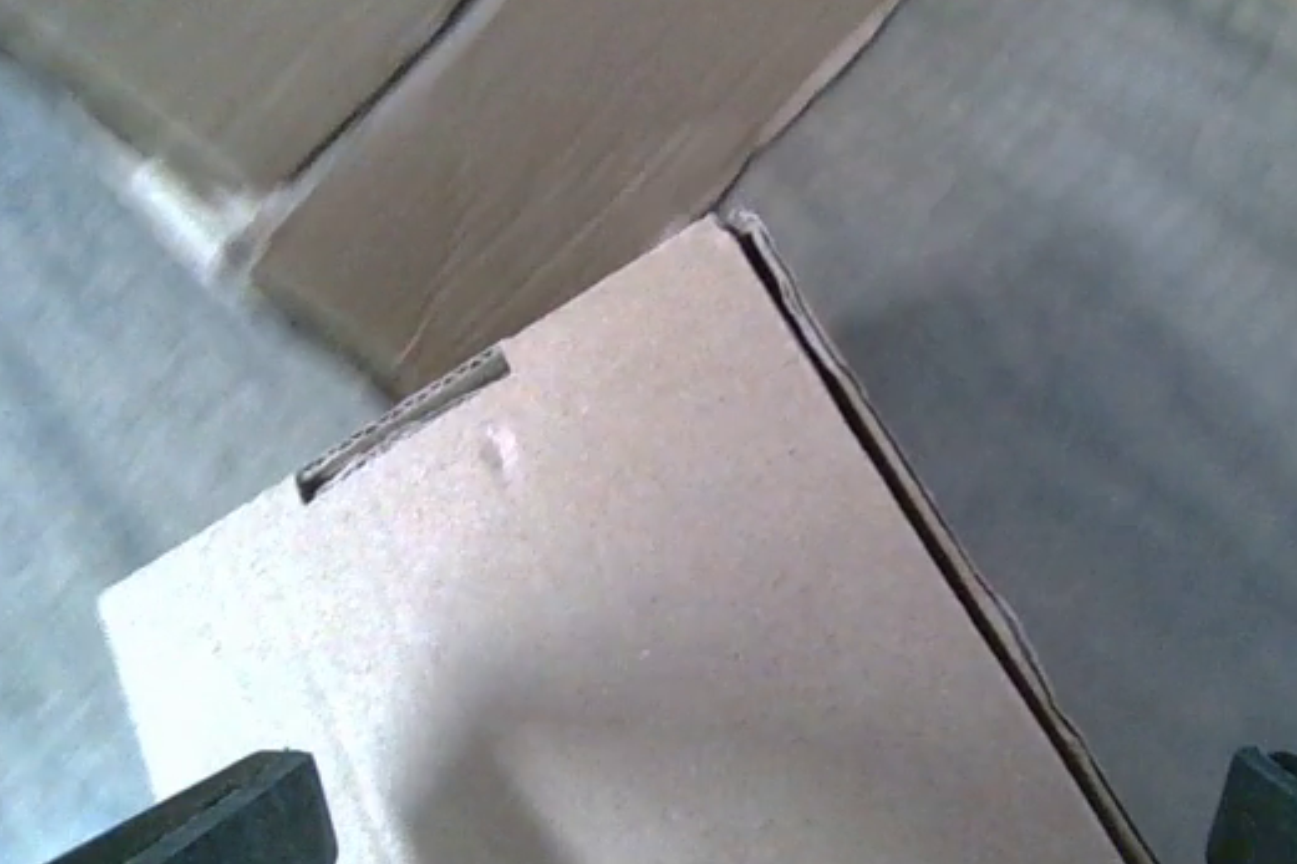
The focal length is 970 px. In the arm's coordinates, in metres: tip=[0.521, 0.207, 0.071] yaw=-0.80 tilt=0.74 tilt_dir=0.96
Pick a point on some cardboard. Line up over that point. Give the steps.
Cardboard: at (628, 653)
Where the gripper would land: (770, 811)
Error right in the image: about -0.015 m
Error up in the image: about 0.015 m
Image right, in the arm's axes = (cos(yaw), sin(yaw)) = (cos(-0.80), sin(-0.80)) = (0.697, -0.717)
Image up, in the arm's axes = (-sin(yaw), cos(yaw)) = (0.717, 0.697)
Move = error right * image right + error up * image up = -0.015 * (0.697, -0.717) + 0.015 * (0.717, 0.697) = (0.000, 0.021) m
Target = tip + move = (0.521, 0.207) + (0.000, 0.021) = (0.521, 0.228) m
Length of the move = sqrt(0.000^2 + 0.021^2) = 0.021 m
Lined up before moving (within 0.02 m)? 0.021 >= 0.02, so no
